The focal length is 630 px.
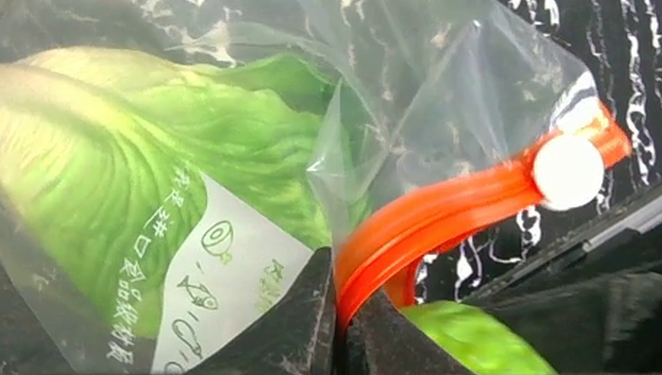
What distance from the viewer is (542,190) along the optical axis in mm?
119

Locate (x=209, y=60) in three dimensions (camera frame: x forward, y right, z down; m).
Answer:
(0.333, -0.064, -0.068)

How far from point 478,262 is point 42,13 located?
34.8 centimetres

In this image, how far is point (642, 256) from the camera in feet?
0.64

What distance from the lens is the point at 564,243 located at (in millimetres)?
545

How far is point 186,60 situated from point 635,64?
16.39 inches

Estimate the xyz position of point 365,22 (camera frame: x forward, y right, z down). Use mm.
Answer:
(374, 21, -99)

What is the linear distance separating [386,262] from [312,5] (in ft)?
0.90

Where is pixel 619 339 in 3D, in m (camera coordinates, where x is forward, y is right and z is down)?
(0.209, 0.098, 0.052)

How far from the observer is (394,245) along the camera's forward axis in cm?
11.3

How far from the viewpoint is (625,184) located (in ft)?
1.89

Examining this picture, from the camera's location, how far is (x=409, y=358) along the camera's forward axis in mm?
81

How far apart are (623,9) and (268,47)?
0.35m

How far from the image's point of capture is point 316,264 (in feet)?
0.41

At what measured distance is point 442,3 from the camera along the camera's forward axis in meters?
0.41

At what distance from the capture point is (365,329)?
9.3 cm
